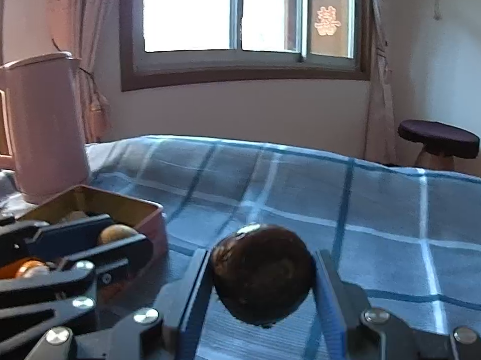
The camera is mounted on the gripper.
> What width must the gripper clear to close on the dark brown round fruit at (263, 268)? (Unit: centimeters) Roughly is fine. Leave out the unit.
4
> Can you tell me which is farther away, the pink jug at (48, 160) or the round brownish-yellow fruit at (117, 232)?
pink jug
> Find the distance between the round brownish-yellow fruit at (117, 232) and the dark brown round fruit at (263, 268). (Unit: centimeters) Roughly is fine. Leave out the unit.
9
